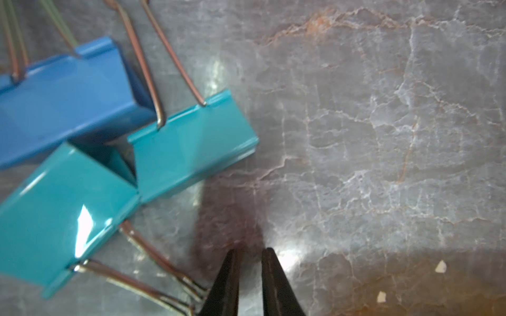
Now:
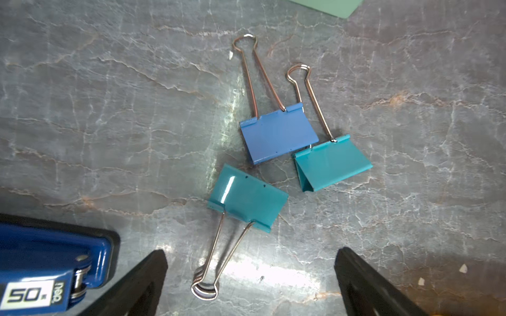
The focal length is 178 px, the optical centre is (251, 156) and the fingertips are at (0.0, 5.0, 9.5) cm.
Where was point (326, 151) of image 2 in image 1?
[191, 123]
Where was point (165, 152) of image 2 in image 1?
out of view
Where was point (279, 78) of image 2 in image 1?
[91, 3]
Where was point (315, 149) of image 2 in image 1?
[170, 123]
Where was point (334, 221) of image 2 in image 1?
[232, 235]
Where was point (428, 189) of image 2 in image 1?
[382, 162]
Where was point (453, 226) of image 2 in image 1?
[422, 210]
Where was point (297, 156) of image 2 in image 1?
[131, 140]
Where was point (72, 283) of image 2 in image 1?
out of view
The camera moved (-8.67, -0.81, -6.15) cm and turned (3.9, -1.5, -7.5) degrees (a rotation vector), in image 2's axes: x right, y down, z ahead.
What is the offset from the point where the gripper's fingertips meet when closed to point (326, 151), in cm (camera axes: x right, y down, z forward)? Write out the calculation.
Match in image 1: (191, 123)
Lens distortion: small
Corrected for the turn = (191, 123) rotated by (-3.9, 1.5, 7.5) degrees = (201, 129)
Parallax in x = 201 − 326 = -125 px
Pixels from centre = 201 − 251 = -50 px
Depth = (focal length × move right − pixels from centre × move ahead) ÷ parallax = (178 × (-8.67) − (-50) × (-6.15)) ÷ (-125) = (-1543.26 − 307.5) ÷ (-125) = -1850.76 ÷ (-125) = 14.8 cm
Right of the camera = (x − centre x) × depth ÷ focal length = (326 − 251) × 14.8 ÷ 178 = 6.2 cm
Down from the camera = (y − centre y) × depth ÷ focal length = (151 − 156) × 14.8 ÷ 178 = -0.4 cm
Offset = (right, down, depth) − fingertips = (6.2, -0.4, 14.8) − (0.0, 5.0, 9.5) = (6.2, -5.4, 5.3) cm
Would the fingertips close on that exact spot? no
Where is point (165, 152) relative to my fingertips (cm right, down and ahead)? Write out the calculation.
Match in image 1: out of view, so can't triangulate
Depth by eye ≈ 13.8 cm
Right of the camera = (x − centre x) × depth ÷ focal length = (165 − 251) × 13.8 ÷ 178 = -6.7 cm
Down from the camera = (y − centre y) × depth ÷ focal length = (152 − 156) × 13.8 ÷ 178 = -0.3 cm
Offset = (right, down, depth) − fingertips = (-6.7, -0.3, 13.8) − (0.0, 5.0, 9.5) = (-6.7, -5.3, 4.3) cm
Would the fingertips close on that exact spot? no
